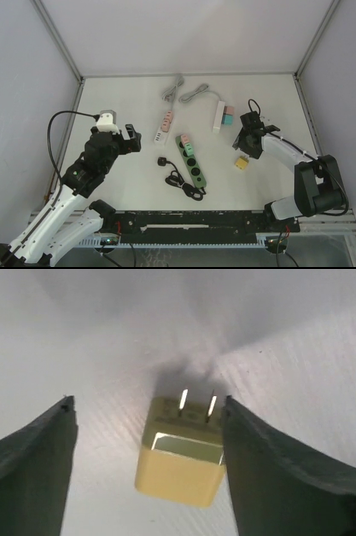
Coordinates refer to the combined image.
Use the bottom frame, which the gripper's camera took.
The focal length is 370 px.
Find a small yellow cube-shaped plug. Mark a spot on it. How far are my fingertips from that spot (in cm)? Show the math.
Where the fingertips would meet: pixel (149, 404), depth ≈ 14.9 cm
Small yellow cube-shaped plug: pixel (182, 459), depth ≈ 16.8 cm
Forward = object depth - fingertip depth = 16.8 - 14.9 = 1.9 cm
Right of the fingertips ≈ 1.5 cm
Down from the fingertips ≈ 2.8 cm
Total distance = √(forward² + right² + down²) = √(1.9² + 1.5² + 2.8²) = 3.7 cm
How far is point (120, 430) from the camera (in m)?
0.199
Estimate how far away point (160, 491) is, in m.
0.179
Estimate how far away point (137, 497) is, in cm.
22.0
